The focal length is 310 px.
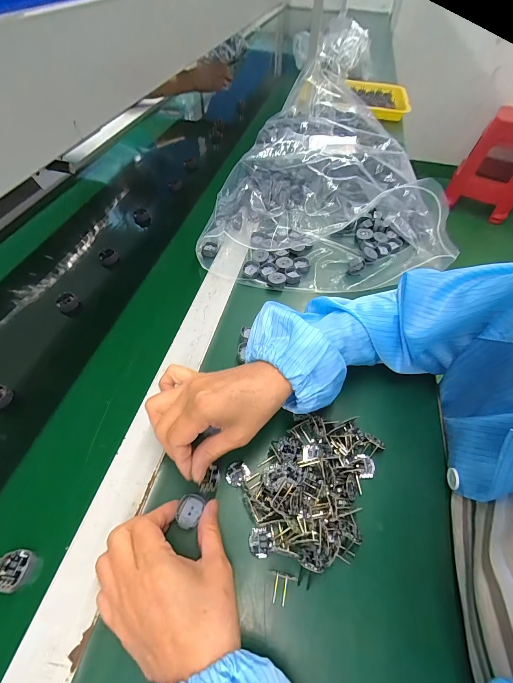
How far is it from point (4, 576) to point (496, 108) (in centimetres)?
280.5

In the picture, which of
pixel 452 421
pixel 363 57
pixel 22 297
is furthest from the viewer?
pixel 363 57

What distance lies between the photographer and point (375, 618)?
0.851 ft

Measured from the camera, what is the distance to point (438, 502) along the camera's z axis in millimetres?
310

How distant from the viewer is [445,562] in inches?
11.10

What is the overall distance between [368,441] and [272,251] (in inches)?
12.71

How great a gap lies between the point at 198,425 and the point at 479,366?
0.892 ft

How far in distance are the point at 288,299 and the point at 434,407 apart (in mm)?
245

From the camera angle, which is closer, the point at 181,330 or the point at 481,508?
the point at 481,508

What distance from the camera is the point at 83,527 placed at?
0.914 feet

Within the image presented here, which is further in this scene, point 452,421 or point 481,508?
point 452,421

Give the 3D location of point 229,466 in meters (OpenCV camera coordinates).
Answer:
(-0.028, 0.130, 0.318)

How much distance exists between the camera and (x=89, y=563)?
0.27 meters

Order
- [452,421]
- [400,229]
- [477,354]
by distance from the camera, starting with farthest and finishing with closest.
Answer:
[400,229] > [452,421] > [477,354]

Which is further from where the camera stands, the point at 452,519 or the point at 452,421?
the point at 452,421

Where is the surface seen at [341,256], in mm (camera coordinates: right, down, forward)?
(146, -146, 528)

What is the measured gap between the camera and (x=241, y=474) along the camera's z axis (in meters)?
0.32

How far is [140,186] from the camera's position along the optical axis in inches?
43.38

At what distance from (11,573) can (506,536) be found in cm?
40.6

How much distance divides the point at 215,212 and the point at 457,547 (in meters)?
0.55

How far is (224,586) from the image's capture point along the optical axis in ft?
0.74

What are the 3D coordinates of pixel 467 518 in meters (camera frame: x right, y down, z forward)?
(0.191, 0.160, 0.279)

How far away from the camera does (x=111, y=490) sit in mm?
301
